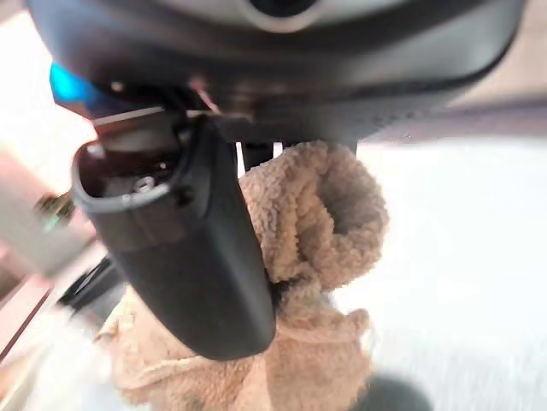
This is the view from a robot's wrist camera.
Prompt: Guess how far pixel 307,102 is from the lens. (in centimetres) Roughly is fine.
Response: It's roughly 6 cm from the lens.

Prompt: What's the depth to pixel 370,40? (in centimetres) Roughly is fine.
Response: Pixel 370,40 sits about 5 cm away.

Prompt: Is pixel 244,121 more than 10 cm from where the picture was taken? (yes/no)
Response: No.

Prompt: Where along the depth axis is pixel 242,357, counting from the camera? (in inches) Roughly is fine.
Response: Somewhere near 4 in.

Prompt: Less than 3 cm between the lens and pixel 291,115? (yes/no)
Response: No.

